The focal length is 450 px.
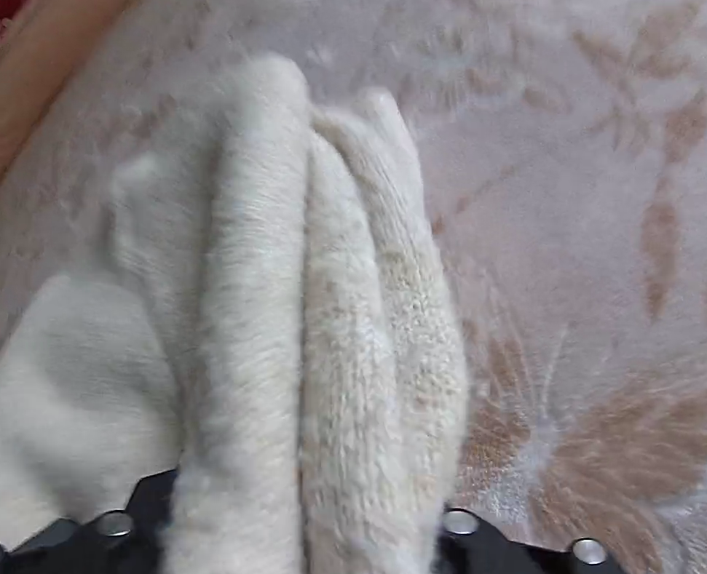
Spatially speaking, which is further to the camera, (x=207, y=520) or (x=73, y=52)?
(x=73, y=52)

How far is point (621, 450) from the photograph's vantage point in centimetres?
10.1

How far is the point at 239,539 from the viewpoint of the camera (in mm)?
73

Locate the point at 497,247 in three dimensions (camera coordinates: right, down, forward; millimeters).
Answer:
(47, -13, 141)

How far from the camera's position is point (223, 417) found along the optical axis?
89 millimetres

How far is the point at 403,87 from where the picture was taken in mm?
191

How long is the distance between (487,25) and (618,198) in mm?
108

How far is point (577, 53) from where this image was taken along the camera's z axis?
5.89 inches

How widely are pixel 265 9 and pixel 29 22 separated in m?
0.81

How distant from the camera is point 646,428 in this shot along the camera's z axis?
10.0cm

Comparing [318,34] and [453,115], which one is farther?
[318,34]

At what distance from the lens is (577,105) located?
14.3 centimetres

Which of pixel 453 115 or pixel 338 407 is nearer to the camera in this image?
pixel 338 407

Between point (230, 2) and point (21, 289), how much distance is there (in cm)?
39.8

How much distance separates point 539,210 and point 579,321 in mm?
39

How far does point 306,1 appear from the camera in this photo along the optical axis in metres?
0.28

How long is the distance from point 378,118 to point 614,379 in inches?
4.86

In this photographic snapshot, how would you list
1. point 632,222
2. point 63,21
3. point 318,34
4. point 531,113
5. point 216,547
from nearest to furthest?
point 216,547, point 632,222, point 531,113, point 318,34, point 63,21

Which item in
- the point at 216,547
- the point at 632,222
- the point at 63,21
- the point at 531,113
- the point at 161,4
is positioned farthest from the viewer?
the point at 63,21

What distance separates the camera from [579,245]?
12.8 centimetres

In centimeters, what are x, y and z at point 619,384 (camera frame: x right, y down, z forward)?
(7.5, 2.5, 10.8)

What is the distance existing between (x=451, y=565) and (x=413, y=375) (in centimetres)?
4.7

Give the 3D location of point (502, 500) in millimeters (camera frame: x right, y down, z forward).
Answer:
(44, 58, 112)
